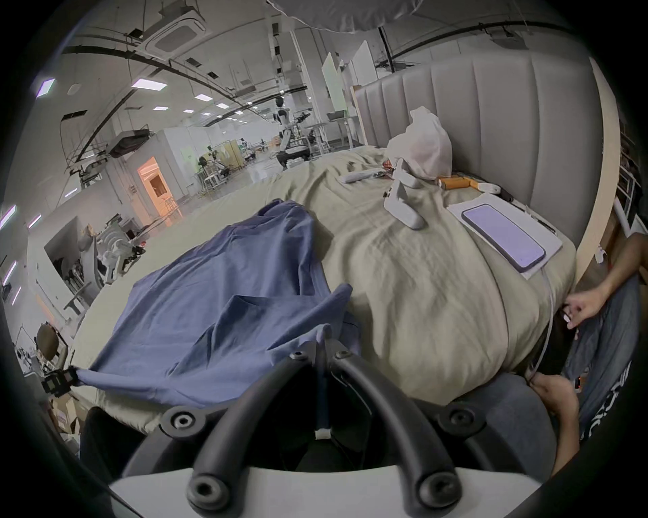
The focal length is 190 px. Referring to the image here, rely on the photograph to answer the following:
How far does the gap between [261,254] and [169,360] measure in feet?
0.842

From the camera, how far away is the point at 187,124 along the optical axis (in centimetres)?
468.8

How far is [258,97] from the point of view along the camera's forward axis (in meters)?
4.987

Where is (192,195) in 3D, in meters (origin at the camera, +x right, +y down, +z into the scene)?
(-4.652, -2.246, 5.488)

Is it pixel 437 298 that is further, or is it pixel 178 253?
pixel 178 253

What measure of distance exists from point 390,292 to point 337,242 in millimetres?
140

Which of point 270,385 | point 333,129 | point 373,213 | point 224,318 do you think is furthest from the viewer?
point 333,129

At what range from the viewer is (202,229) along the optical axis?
62.4 centimetres

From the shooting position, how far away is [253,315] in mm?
233

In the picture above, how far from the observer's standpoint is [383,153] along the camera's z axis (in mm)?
727

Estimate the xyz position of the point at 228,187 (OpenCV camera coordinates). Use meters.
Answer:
(-2.405, -1.808, 4.233)

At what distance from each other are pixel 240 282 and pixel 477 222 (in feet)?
1.423

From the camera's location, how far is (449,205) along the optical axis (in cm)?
32.7

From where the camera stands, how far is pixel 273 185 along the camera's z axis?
2.507ft

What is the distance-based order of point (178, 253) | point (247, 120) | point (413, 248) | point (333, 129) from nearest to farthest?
1. point (413, 248)
2. point (178, 253)
3. point (333, 129)
4. point (247, 120)

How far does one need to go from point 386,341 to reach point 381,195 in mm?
358

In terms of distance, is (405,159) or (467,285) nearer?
(467,285)

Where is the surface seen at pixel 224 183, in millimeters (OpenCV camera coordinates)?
(-2942, -2224, 4880)

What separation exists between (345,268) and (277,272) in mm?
102

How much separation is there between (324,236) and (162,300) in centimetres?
40.3

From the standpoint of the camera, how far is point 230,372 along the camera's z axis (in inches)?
6.80

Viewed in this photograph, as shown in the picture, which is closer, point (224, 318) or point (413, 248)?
point (224, 318)

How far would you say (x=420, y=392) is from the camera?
0.420 feet
